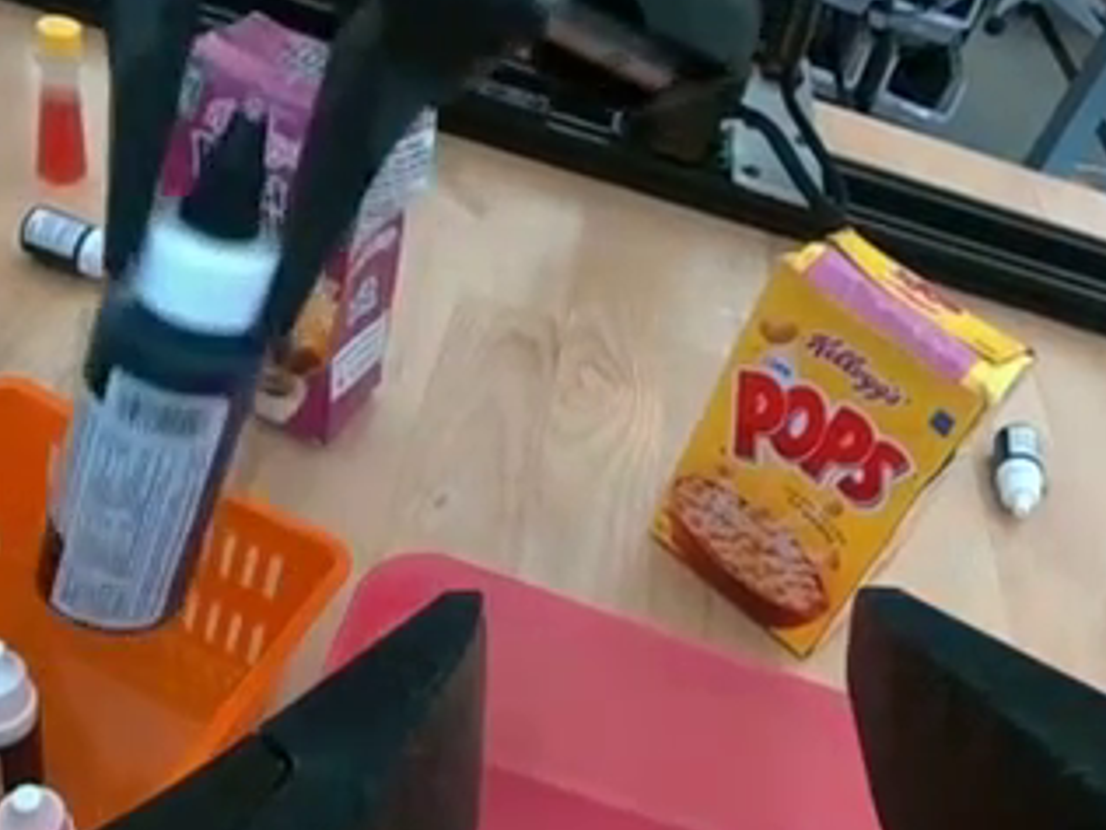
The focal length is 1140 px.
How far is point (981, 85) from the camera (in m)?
3.25
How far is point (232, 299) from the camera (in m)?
0.21
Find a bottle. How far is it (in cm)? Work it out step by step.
Position in the image: (173, 365)
Endpoints: (87, 344), (251, 394)
Apparent span = √((251 − 87)² + (394 − 344)²) = 171 px
Actual span ≈ 3.2 cm
Distance from the camera = focal length × actual span ÷ apparent span = 1140 × 3.2 ÷ 171 = 21.3 cm
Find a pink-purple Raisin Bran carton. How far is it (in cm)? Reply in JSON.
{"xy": [257, 64], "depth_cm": 33.2}
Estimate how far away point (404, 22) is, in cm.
21.2
